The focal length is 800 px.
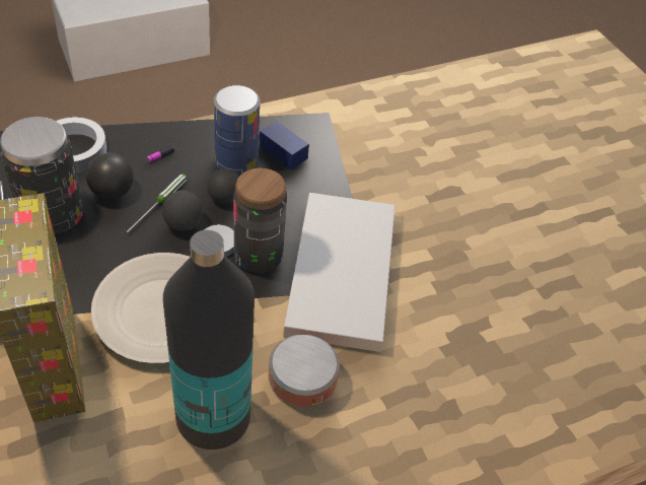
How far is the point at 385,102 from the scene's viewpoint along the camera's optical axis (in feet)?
4.419

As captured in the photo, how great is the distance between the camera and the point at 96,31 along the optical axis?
250.9 cm

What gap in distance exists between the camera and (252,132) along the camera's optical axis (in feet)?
3.773

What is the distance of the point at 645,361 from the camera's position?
1046 mm

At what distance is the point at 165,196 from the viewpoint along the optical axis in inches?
45.21

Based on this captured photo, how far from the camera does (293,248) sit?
3.673 feet

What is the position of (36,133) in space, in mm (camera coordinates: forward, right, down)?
(1016, -370, -140)

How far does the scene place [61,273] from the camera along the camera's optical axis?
2.999ft

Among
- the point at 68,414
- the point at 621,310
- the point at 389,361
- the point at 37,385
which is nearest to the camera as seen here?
the point at 37,385

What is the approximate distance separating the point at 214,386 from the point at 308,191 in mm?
455

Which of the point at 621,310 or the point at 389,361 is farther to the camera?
the point at 621,310

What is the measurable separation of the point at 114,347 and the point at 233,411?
0.653 feet

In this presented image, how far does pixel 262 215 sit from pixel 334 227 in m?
0.156

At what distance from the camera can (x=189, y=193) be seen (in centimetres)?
109.8

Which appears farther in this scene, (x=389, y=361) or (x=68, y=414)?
(x=389, y=361)

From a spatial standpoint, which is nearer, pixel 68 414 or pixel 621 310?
pixel 68 414

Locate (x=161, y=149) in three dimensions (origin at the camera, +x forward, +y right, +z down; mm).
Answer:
(1227, -249, -143)

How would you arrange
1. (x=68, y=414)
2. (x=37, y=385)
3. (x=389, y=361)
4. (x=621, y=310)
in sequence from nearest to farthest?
(x=37, y=385) < (x=68, y=414) < (x=389, y=361) < (x=621, y=310)

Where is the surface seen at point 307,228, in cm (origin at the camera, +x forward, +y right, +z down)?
(111.3, -2.1, -1.9)

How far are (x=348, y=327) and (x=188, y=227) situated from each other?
26.7cm

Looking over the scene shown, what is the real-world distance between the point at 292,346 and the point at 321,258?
0.510 ft

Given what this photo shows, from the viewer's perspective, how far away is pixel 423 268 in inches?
43.96

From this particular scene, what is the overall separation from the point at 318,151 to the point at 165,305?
0.561 m
